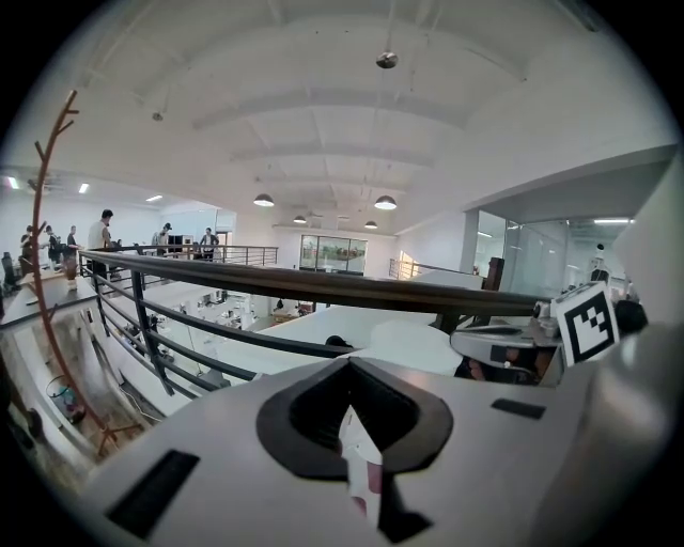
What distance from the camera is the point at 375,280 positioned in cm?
40.3

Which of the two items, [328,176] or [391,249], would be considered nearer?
[328,176]

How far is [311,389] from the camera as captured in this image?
2.59 inches

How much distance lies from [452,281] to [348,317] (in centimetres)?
146.0

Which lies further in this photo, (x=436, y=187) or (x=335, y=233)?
(x=335, y=233)

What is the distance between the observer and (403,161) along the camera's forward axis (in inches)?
131.12

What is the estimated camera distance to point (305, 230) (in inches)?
240.62

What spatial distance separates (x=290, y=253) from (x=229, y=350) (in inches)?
188.81

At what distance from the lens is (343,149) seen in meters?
3.220

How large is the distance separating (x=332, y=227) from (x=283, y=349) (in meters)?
6.025

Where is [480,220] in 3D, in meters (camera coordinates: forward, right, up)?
(2.777, 2.934, 1.225)

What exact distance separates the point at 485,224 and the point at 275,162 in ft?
17.918

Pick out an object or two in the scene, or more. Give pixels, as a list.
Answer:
- white-and-red tea bag (363, 470)

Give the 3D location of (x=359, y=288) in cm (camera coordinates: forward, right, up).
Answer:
(39.9, 3.7, -3.0)

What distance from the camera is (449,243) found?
311.2cm

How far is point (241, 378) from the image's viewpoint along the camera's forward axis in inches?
19.02

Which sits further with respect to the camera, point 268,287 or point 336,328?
point 336,328

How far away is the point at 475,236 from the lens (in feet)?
8.709
